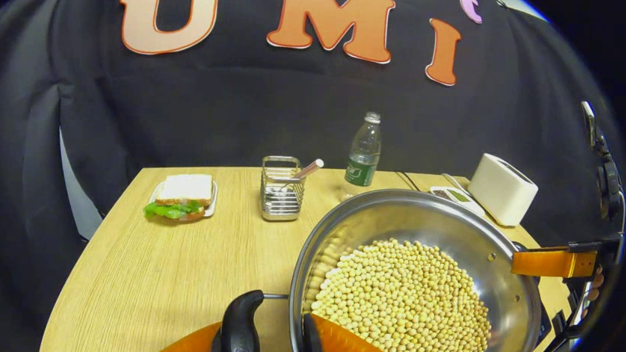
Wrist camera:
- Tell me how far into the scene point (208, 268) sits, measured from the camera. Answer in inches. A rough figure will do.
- 13 in
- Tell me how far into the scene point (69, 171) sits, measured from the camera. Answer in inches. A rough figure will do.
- 18 in
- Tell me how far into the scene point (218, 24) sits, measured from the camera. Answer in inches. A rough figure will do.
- 20 in
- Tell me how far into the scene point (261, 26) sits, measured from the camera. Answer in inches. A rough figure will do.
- 21 in
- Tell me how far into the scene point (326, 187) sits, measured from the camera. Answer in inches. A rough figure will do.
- 25 in
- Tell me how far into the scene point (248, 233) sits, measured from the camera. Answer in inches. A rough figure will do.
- 17 in
